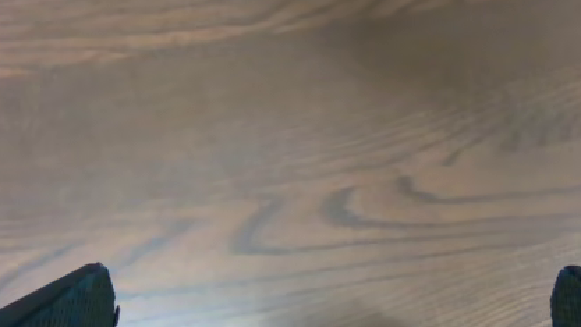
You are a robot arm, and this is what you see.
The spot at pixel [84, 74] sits 47 cm from the camera.
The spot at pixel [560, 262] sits 44 cm from the camera.
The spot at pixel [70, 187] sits 45 cm from the camera.
